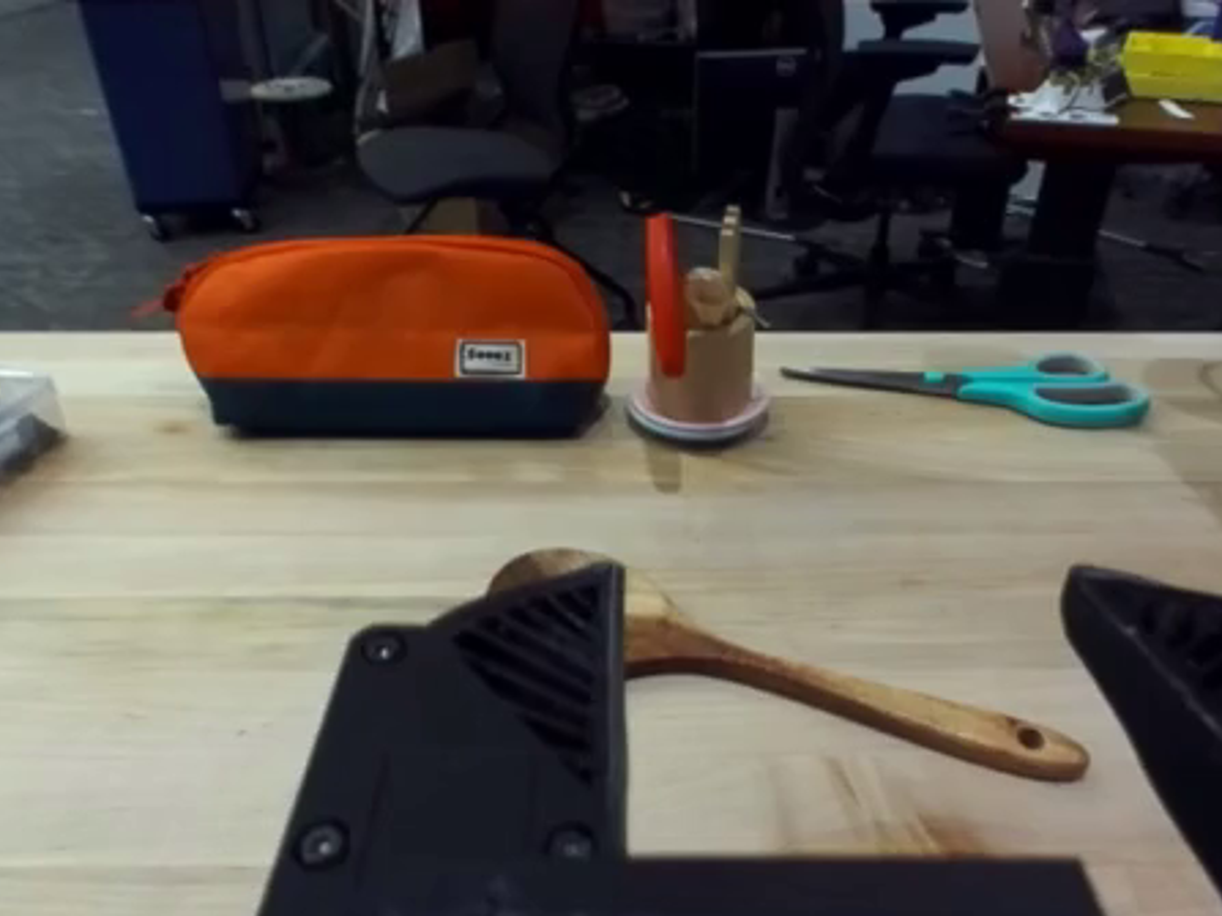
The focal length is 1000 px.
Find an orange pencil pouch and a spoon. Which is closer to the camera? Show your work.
Orange pencil pouch: at (400, 337), depth ≈ 53.3 cm
Spoon: at (990, 739), depth ≈ 36.7 cm
Depths: 36.7 < 53.3
Closer: spoon
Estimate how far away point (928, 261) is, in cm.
294.8
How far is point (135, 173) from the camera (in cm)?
321.7
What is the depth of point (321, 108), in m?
3.874
